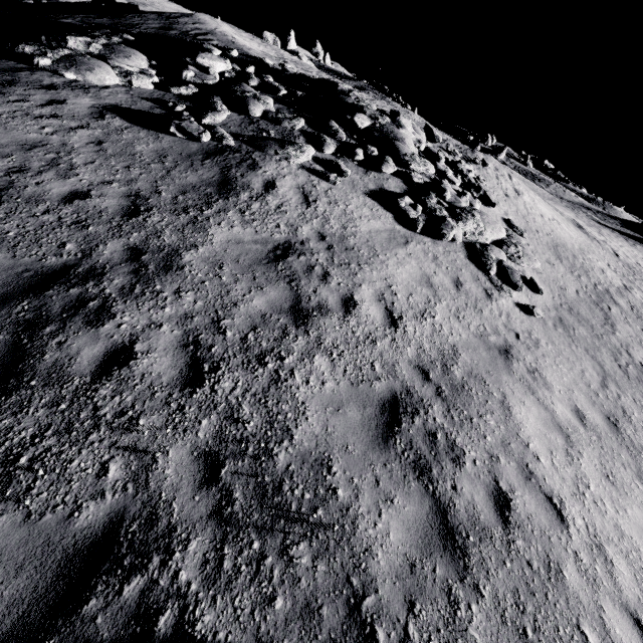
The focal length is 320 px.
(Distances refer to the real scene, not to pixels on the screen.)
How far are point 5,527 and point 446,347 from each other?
7182mm

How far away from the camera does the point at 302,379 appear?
5.10m

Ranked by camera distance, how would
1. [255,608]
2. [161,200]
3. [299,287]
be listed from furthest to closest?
[161,200] > [299,287] > [255,608]

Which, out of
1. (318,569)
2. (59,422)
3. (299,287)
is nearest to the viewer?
(318,569)

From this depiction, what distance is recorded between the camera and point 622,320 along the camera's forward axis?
12.4 meters

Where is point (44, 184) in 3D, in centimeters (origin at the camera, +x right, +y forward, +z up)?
(-548, 636, 271)

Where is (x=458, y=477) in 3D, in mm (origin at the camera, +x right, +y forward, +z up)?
(2038, 4777, -2321)

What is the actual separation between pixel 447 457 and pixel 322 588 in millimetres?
2627

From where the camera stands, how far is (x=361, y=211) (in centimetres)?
954

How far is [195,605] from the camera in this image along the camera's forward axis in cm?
300

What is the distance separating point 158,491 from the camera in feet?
11.6

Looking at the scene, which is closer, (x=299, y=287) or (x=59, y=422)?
(x=59, y=422)

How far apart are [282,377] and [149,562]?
2619 mm

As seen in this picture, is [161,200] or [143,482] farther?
[161,200]

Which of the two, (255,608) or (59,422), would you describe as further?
(59,422)

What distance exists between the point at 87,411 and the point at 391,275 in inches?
257

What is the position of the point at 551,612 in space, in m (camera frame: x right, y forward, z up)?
(2.74, 3.84, -3.47)

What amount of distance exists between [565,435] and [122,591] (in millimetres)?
7596

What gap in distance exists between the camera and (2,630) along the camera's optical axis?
102 inches

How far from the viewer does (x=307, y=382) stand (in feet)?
16.7

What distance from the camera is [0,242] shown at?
5242 millimetres

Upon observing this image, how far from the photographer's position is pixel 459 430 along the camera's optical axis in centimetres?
546

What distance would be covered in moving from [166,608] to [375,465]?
8.94 feet
